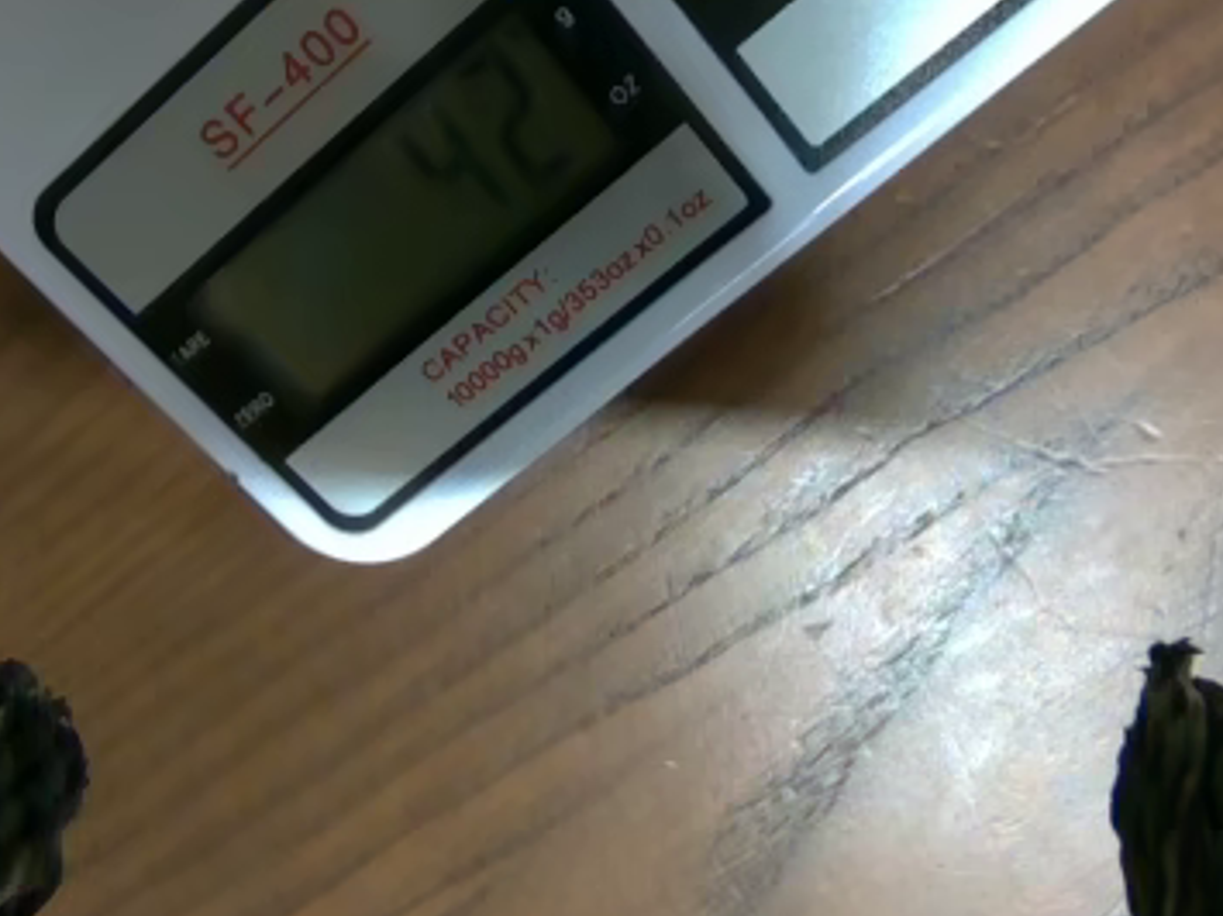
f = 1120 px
> For a two-finger grasp, how wide is the display in inches? Number only.
0.9
> How long is the display in inches? Number only.
2.0
> What's the distance from my viewpoint to the display in inches? Number only.
5.1
